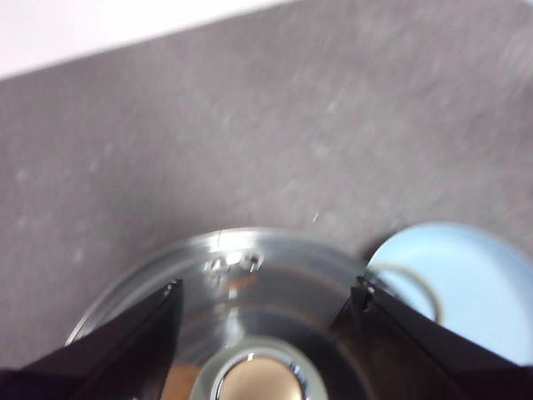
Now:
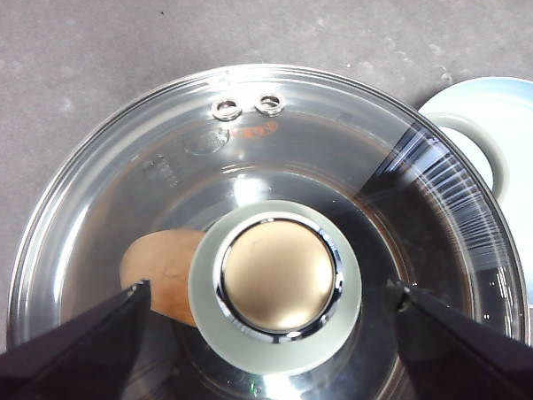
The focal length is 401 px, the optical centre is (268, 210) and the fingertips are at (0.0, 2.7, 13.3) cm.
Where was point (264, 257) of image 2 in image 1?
[248, 389]
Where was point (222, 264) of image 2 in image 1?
[217, 394]
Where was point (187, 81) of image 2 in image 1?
[187, 244]
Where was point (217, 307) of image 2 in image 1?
out of view
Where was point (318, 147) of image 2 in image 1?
[291, 293]
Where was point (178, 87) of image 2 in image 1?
[180, 249]
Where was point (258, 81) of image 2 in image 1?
[242, 244]
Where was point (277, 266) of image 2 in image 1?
[260, 398]
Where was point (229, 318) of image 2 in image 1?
out of view
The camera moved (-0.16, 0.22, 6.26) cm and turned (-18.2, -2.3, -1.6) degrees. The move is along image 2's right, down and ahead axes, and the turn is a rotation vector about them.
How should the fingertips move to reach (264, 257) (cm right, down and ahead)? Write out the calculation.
In image 1: (248, 389)
Lens distortion: small
Corrected for the turn = (248, 389) rotated by (18.2, 2.3, 1.6) degrees = (262, 251)
Disparity in y = 251 - 257 = -6 px, too small to triangulate
Depth by eye ~ 14.0 cm
Right of the camera = (x - centre x) * depth / focal length = (264 - 268) * 14.0 / 401 = -0.1 cm
Down from the camera = (y - centre y) * depth / focal length = (257 - 210) * 14.0 / 401 = 1.6 cm
From the fingertips = (right, down, depth) - fingertips = (-0.1, 1.6, 14.0) - (0.0, 2.7, 13.3) = (-0.1, -1.1, 0.7) cm
Between the fingers? maybe
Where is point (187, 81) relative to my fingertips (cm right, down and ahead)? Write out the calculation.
In image 1: (187, 244)
Lens distortion: small
Corrected for the turn = (187, 244) rotated by (18.2, 2.3, 1.6) degrees = (203, 113)
Disparity in y = 113 - 81 = 32 px
Pixels from centre = 113 - 210 = -97 px
Depth = (focal length * move down - pixels from centre * move ahead) / disparity = (401 * 0.22 - (-97) * 6.26) / 32 = (88.22 - (-607.22)) / 32 = 695.44 / 32 = 21.7 cm
Right of the camera = (x - centre x) * depth / focal length = (187 - 268) * 21.7 / 401 = -4.4 cm
Down from the camera = (y - centre y) * depth / focal length = (81 - 210) * 21.7 / 401 = -7.0 cm
From the fingertips = (right, down, depth) - fingertips = (-4.4, -7.0, 21.7) - (0.0, 2.7, 13.3) = (-4.4, -9.7, 8.4) cm
Between the fingers? no
